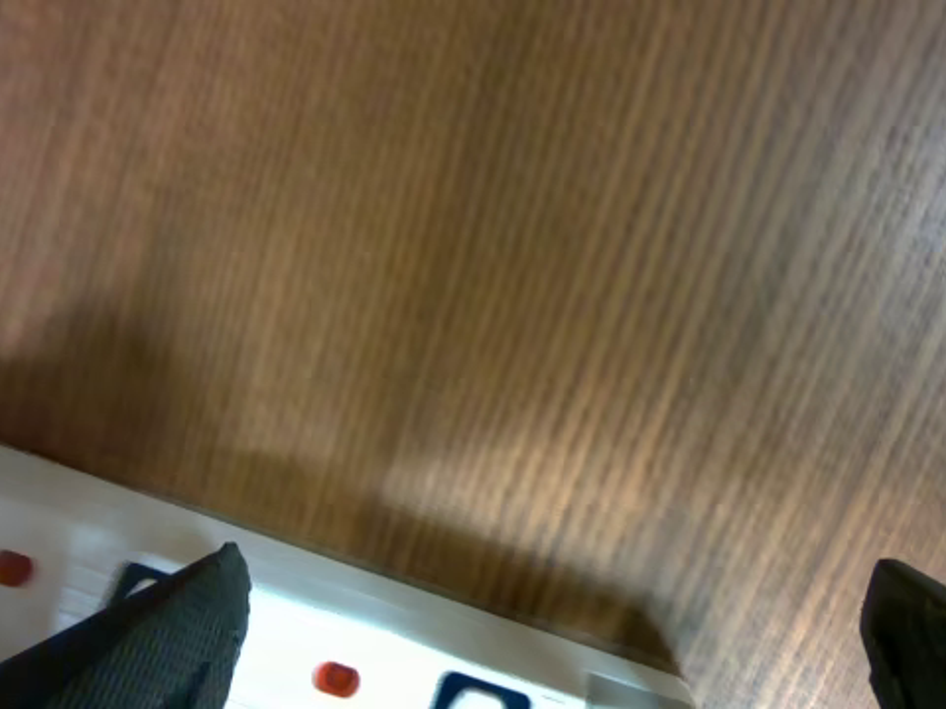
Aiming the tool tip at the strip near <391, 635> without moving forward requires 3 centimetres left and 1 centimetre down.
